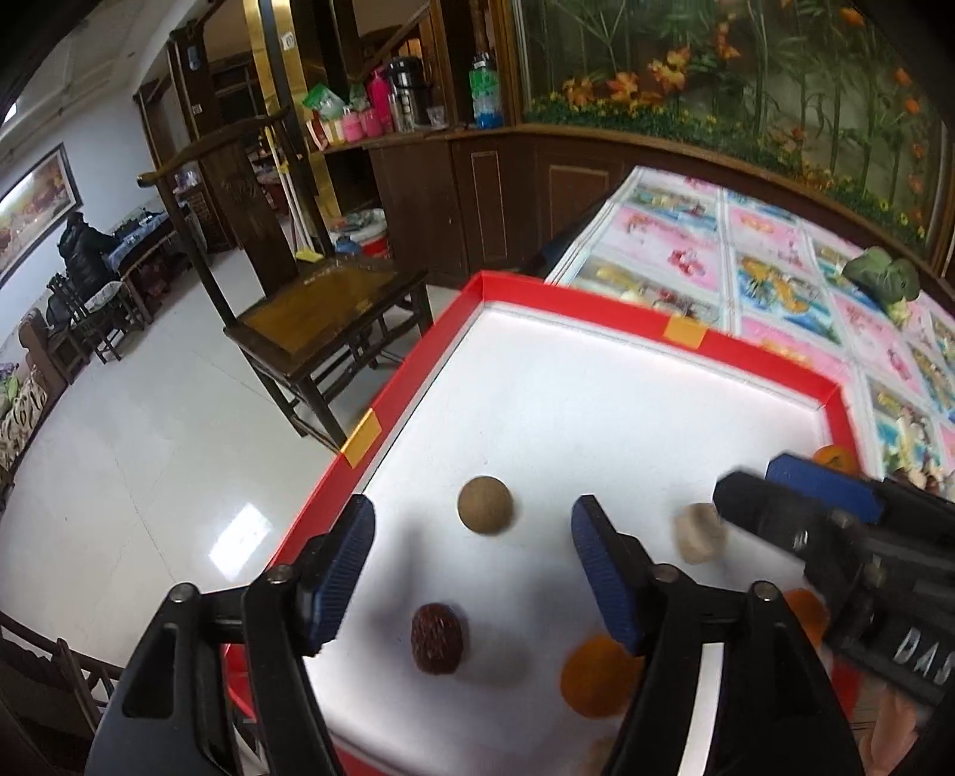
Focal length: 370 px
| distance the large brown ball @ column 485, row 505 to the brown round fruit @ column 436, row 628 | 2.0 inches |
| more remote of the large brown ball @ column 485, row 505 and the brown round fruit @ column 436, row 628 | the large brown ball |
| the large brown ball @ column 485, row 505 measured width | 0.9 inches |
